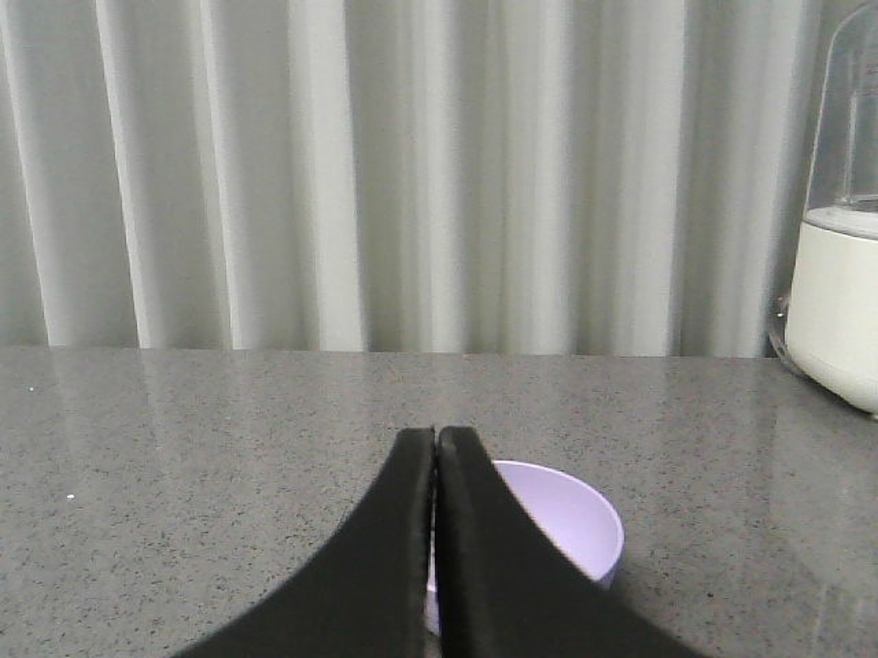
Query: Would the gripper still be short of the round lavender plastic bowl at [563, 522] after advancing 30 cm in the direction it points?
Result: Nope.
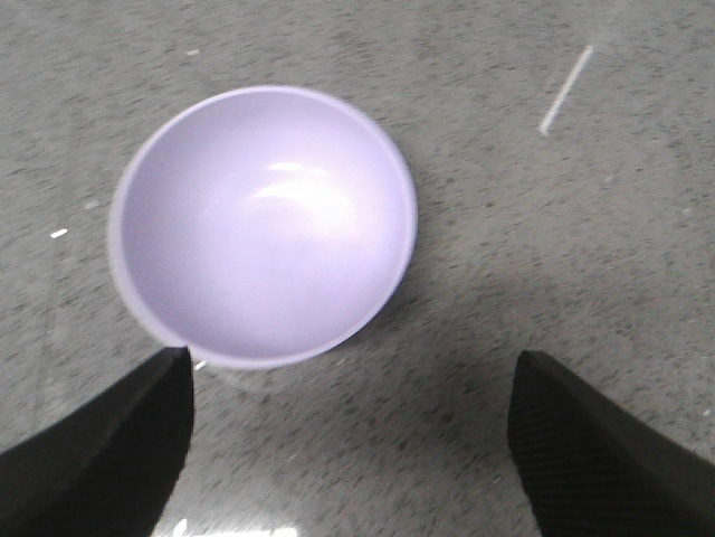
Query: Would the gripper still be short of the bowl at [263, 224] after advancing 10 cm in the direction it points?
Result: Yep.
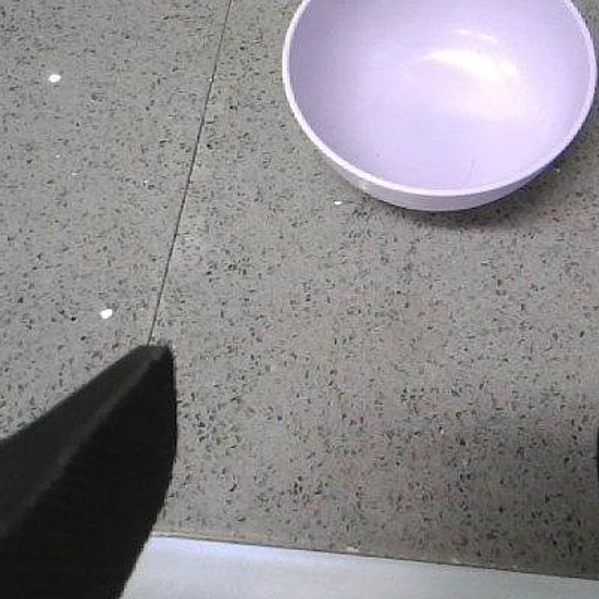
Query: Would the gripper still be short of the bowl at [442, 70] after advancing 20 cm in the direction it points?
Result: Yep.
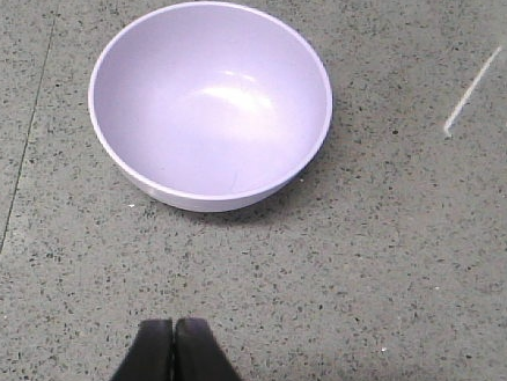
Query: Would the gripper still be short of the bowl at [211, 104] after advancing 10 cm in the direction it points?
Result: Yep.
